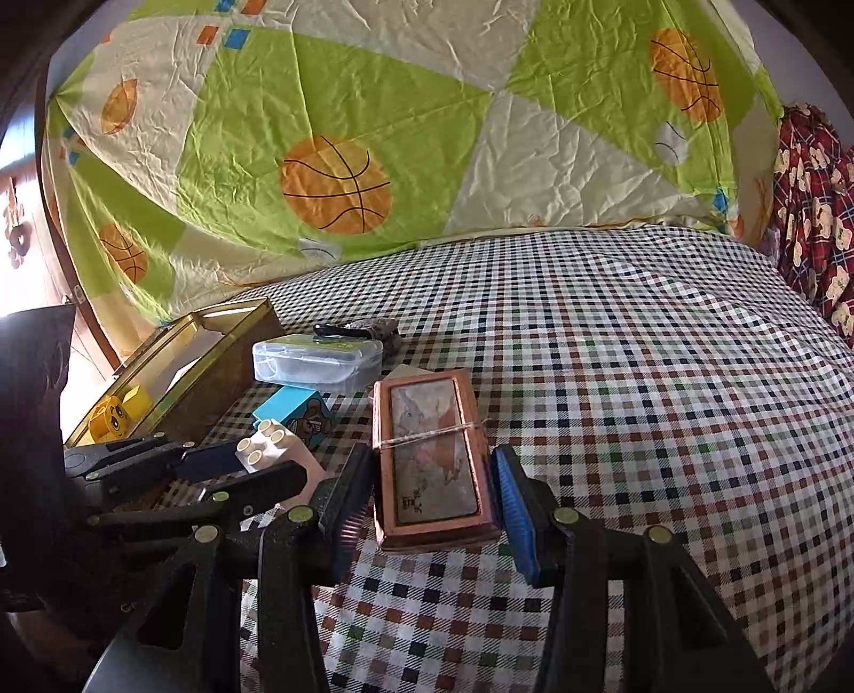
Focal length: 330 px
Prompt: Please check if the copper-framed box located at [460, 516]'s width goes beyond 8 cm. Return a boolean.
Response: false

